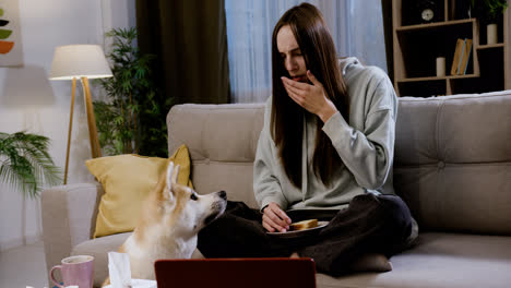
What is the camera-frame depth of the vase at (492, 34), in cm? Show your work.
Edges: (491, 23), (492, 44)
Actual size parallel to the image plane ≈ 12.3 cm
Size in the image = √((492 − 491)² + (44 − 23)²) = 21 px
Focal length ≈ 490 px
Distance = focal length × actual size / size in the image = 490 × 12.3 / 21 = 287.0 cm
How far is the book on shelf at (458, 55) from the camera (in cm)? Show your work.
Edges: (462, 39), (454, 75)
Actual size parallel to the image plane ≈ 23.2 cm
Size in the image = √((462 − 454)² + (75 − 39)²) = 37 px
Distance = focal length × actual size / size in the image = 490 × 23.2 / 37 = 307.2 cm
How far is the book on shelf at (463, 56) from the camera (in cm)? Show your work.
Edges: (465, 38), (458, 75)
Actual size parallel to the image plane ≈ 23.3 cm
Size in the image = √((465 − 458)² + (75 − 38)²) = 38 px
Distance = focal length × actual size / size in the image = 490 × 23.3 / 38 = 300.4 cm
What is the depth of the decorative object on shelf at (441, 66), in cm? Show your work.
Edges: (440, 56), (440, 77)
Actual size parallel to the image plane ≈ 13.0 cm
Size in the image = 77 − 56 = 21 px
Distance = focal length × actual size / size in the image = 490 × 13.0 / 21 = 303.3 cm
